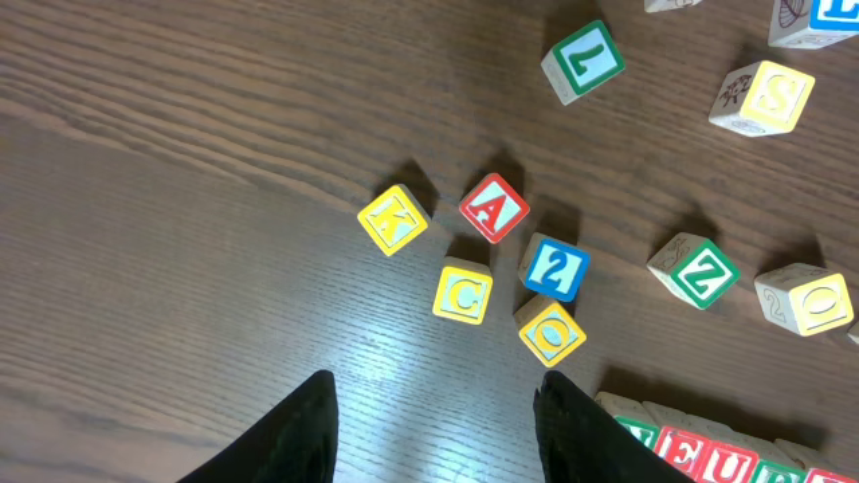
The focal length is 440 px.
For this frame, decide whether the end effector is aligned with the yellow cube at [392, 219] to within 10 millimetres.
no
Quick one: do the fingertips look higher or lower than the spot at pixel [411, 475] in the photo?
In the photo, the fingertips appear higher than the spot at pixel [411, 475].
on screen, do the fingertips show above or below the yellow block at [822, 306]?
In the picture, the fingertips are below the yellow block at [822, 306].
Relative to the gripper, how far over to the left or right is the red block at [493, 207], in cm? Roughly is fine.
The lateral offset of the red block at [493, 207] from the gripper fingertips is 3 centimetres right.
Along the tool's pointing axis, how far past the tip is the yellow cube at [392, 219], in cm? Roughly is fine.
The approach depth from the fingertips to the yellow cube at [392, 219] is about 16 centimetres.
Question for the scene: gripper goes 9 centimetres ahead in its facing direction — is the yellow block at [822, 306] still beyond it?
yes
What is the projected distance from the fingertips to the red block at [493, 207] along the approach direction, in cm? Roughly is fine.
The gripper's remaining advance to be level with the red block at [493, 207] is 16 centimetres.
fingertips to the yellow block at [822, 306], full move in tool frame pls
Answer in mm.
The hand-frame displacement from the fingertips to the yellow block at [822, 306] is 219 millimetres right, 67 millimetres down and 131 millimetres forward.
